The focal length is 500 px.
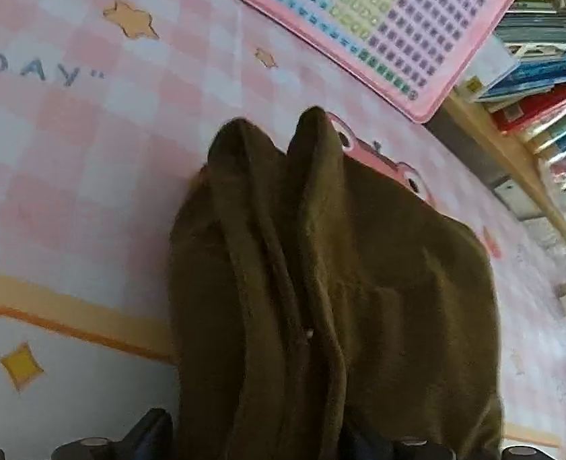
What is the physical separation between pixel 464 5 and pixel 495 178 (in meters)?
0.254

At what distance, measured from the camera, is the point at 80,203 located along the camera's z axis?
180 mm

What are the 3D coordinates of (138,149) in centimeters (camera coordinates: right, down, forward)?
(-6.3, -3.7, 21.5)

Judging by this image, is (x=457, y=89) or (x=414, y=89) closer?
(x=414, y=89)

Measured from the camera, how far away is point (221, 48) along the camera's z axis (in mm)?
309

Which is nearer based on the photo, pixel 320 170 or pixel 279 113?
pixel 320 170

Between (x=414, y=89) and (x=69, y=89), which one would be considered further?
(x=414, y=89)

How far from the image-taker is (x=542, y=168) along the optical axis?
68.8cm

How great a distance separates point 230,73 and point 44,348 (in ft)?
0.692

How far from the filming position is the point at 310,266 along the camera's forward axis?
0.149 metres

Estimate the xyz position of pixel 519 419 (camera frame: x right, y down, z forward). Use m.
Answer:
(0.194, 0.146, 0.355)

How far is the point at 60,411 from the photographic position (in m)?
0.136

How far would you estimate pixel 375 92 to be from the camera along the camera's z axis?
0.457 meters

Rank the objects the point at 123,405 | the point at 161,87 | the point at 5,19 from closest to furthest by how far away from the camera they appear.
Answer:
1. the point at 123,405
2. the point at 5,19
3. the point at 161,87

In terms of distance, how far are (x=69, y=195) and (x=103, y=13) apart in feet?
0.426

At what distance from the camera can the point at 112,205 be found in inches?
7.50

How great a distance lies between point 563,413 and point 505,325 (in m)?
0.145

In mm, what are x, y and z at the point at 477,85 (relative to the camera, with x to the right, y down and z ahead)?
(223, -170, 535)

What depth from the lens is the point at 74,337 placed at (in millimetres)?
152

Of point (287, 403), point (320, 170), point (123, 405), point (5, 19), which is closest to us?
point (287, 403)

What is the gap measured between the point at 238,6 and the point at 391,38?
0.148 m

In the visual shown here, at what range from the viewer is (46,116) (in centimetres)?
18.8

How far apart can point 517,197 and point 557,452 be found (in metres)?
0.369
